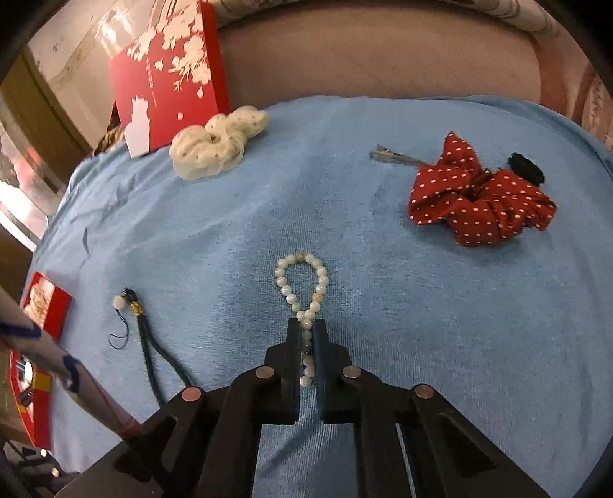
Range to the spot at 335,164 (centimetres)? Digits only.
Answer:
18.4
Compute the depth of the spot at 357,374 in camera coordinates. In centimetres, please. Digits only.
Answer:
7.7
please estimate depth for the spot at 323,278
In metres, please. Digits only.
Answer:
0.135
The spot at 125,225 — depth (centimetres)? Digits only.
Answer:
22.5
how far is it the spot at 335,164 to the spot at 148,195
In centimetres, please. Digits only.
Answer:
22.8
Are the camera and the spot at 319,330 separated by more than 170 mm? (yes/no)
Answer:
no
